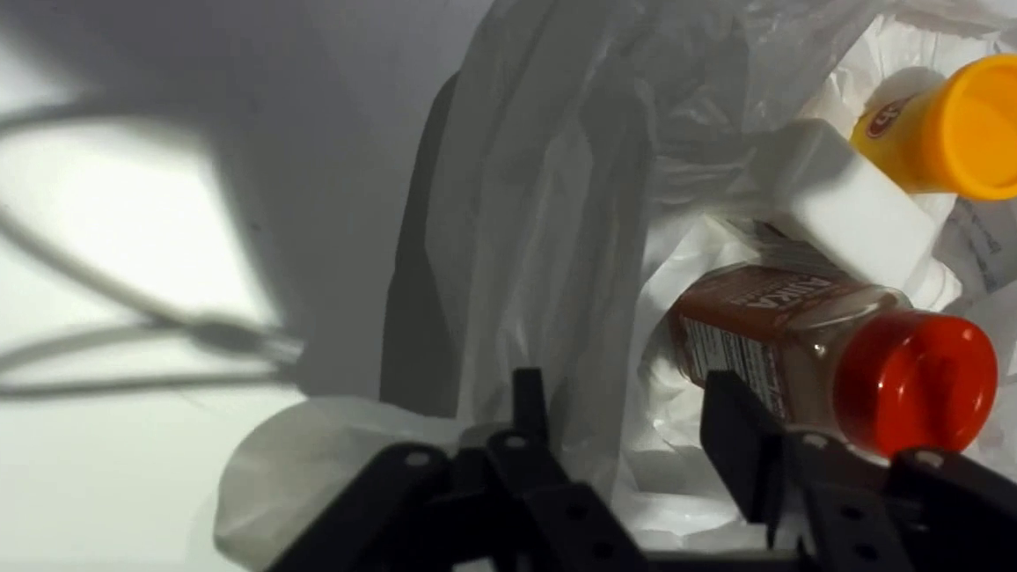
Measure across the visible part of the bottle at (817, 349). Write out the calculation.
Physical size ≈ 11.0 cm
Edge pixels: (678, 298), (989, 413)
Size in the image = √((989 - 678)² + (413 - 298)²) = 332 px
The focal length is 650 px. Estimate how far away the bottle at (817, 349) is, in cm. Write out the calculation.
Depth = focal length × physical size / size in the image = 650 × 11.0 / 332 = 21.5 cm
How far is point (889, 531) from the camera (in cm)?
9.3
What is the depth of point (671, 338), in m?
0.273
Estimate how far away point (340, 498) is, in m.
0.107
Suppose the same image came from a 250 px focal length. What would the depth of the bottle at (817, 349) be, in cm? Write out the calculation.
Depth = focal length × physical size / size in the image = 250 × 11.0 / 332 = 8.3 cm
